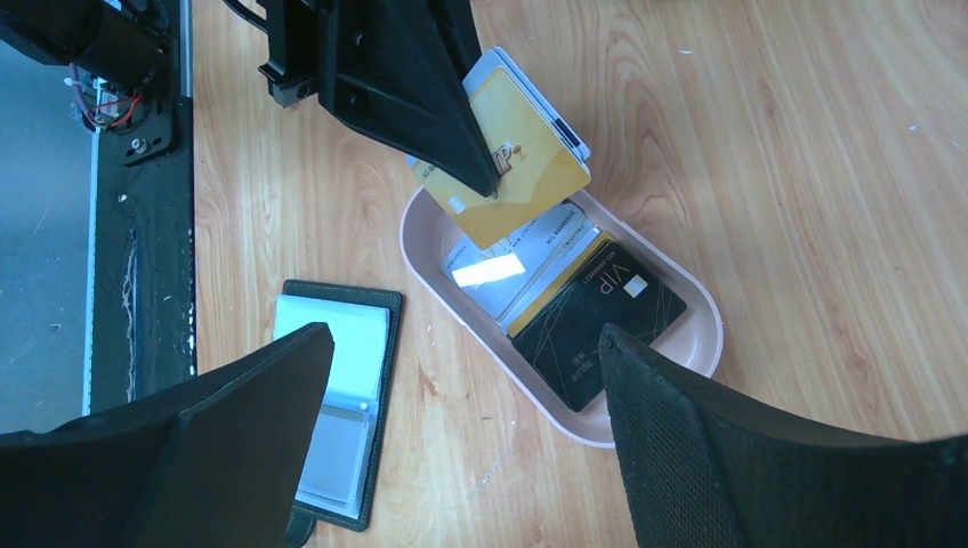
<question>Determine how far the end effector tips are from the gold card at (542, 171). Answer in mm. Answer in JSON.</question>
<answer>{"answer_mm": 83}</answer>
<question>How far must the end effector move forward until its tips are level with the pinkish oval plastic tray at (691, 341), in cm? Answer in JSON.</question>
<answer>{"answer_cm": 6.2}</answer>
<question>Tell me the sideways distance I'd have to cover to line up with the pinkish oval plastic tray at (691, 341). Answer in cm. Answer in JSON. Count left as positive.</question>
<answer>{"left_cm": -12.0}</answer>
